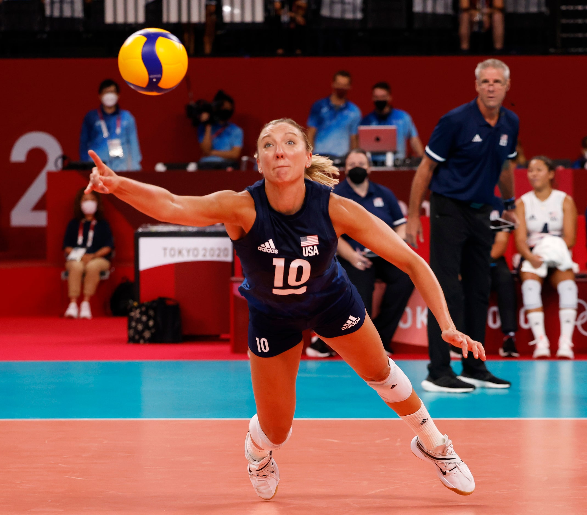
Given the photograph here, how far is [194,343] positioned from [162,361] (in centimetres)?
212

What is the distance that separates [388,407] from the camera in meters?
11.1

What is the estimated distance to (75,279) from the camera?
19984mm

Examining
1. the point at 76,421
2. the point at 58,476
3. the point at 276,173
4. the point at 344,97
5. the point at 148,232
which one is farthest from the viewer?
the point at 344,97

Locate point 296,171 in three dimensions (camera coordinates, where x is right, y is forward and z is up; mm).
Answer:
(11, 6719, 352)

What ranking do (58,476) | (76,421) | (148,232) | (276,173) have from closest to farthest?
(276,173) < (58,476) < (76,421) < (148,232)

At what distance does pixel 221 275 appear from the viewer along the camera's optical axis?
17062 millimetres

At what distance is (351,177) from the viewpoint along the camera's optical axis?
1496cm

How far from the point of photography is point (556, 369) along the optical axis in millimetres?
13937

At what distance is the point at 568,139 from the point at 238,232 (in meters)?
19.2

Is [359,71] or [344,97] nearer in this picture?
[344,97]

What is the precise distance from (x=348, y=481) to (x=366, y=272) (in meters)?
7.37

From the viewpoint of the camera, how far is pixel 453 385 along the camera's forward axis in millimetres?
11922

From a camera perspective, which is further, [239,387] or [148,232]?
[148,232]

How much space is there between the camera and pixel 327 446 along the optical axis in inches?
356

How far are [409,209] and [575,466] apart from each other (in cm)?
402

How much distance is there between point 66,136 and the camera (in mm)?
25125

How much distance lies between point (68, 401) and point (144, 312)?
5270 mm

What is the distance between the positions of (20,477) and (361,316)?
193 centimetres

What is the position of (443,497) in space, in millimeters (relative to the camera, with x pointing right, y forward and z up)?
(663, 7273, -1066)

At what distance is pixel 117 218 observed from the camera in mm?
20844

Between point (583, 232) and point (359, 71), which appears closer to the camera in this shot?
point (583, 232)

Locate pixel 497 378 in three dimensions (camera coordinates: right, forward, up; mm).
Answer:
(1525, 12289, -910)
